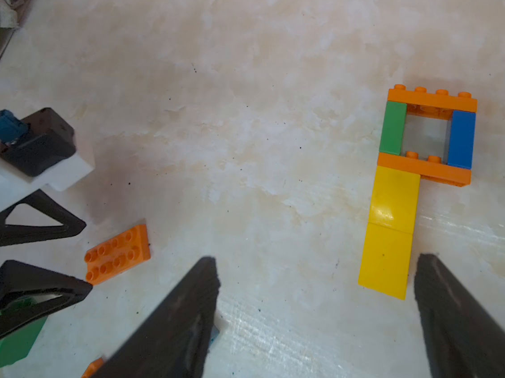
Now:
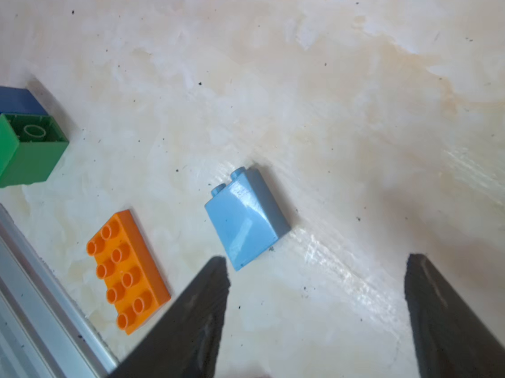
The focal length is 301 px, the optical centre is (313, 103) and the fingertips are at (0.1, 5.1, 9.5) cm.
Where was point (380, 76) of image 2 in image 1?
[259, 212]
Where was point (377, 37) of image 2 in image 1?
[254, 188]
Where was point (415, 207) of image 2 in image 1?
[289, 291]
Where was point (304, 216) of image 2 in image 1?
[227, 319]
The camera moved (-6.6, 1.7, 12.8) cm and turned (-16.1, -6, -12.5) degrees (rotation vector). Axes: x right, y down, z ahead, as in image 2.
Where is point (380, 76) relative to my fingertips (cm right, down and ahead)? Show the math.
Match in image 1: (259, 212)
Lens distortion: small
Corrected for the turn = (259, 212) rotated by (16.1, 6, 12.5) degrees = (281, 113)
Disparity in x = 281 - 380 = -99 px
Pixels from centre = 281 - 313 = -32 px
Depth = (focal length × move right - pixels from centre × move ahead) / disparity = (301 × (-6.6) - (-32) × 12.8) / (-99) = (-1986.6 - (-409.6)) / (-99) = -1577 / (-99) = 15.9 cm
Right of the camera = (x - centre x) × depth / focal length = (380 - 313) × 15.9 / 301 = 3.5 cm
Down from the camera = (y - centre y) × depth / focal length = (76 - 103) × 15.9 / 301 = -1.4 cm
From the fingertips = (right, down, depth) - fingertips = (3.5, -1.4, 15.9) - (0.1, 5.1, 9.5) = (3.4, -6.5, 6.4) cm
Between the fingers? no
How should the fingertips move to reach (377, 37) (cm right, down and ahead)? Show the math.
Match in image 1: (254, 188)
Lens distortion: small
Corrected for the turn = (254, 188) rotated by (16.1, 6, 12.5) degrees = (280, 91)
Disparity in x = 280 - 377 = -97 px
Pixels from centre = 280 - 313 = -33 px
Depth = (focal length × move right - pixels from centre × move ahead) / disparity = (301 × (-6.6) - (-33) × 12.8) / (-97) = (-1986.6 - (-422.4)) / (-97) = -1564.2 / (-97) = 16.1 cm
Right of the camera ≈ 3.5 cm
Down from the camera ≈ -3.3 cm
From the fingertips = (right, down, depth) - fingertips = (3.5, -3.3, 16.1) - (0.1, 5.1, 9.5) = (3.4, -8.4, 6.6) cm
Between the fingers? no
